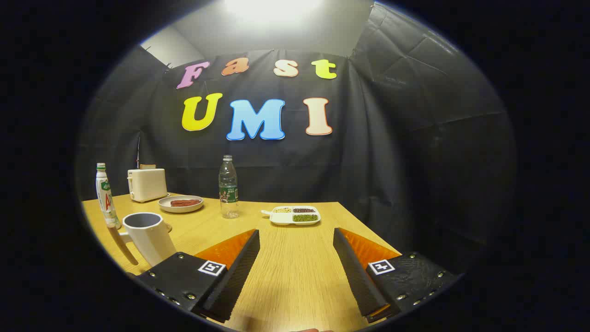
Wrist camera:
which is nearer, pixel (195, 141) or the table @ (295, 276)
The table @ (295, 276) is closer to the camera.

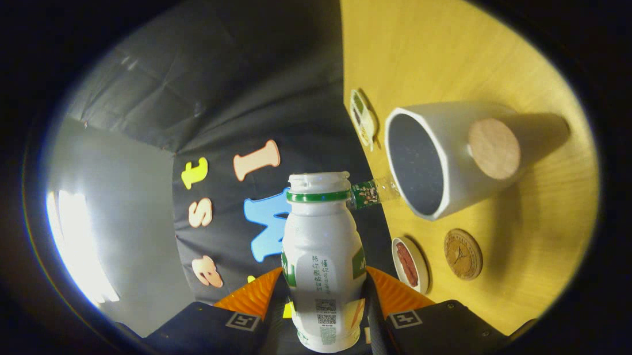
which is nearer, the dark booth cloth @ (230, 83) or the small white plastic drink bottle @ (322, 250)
The small white plastic drink bottle is closer to the camera.

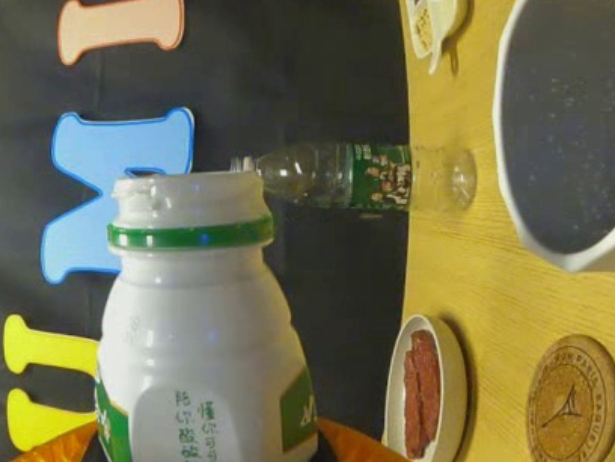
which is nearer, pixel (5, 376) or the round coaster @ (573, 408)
The round coaster @ (573, 408) is closer to the camera.

